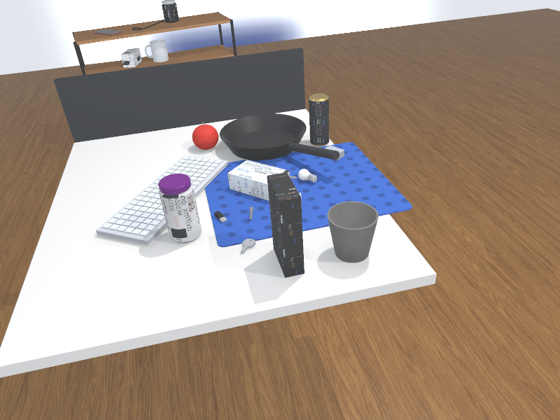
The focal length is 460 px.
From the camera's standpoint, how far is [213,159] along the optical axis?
1.21 meters

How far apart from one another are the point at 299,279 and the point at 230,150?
540mm

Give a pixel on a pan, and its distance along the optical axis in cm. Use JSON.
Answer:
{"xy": [269, 136], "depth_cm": 133.0}

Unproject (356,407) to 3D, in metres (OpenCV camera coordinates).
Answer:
(0.233, 0.602, 1.403)

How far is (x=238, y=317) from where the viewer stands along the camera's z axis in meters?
0.76

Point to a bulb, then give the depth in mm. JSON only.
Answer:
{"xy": [306, 176], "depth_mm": 1092}

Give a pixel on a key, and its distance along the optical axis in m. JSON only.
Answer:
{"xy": [248, 244], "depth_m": 0.907}

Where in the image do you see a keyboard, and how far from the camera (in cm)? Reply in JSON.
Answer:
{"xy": [147, 204], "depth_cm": 103.3}

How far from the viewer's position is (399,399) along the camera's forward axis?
4.651 ft

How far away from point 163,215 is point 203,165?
23.6 cm

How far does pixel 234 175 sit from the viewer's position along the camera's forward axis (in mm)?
1068

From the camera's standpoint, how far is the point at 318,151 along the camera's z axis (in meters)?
1.10

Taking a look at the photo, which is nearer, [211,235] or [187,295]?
[187,295]

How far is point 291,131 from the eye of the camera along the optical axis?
52.60 inches

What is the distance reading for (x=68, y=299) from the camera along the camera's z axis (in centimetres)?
81.7

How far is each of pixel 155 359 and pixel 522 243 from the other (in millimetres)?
1582

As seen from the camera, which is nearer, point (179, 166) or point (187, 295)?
point (187, 295)

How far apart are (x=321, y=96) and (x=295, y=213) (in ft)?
1.81

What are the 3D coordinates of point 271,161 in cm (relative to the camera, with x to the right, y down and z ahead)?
(-2.3, -12.8, 120.9)

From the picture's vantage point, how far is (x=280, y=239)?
0.80m

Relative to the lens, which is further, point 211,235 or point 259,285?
point 211,235
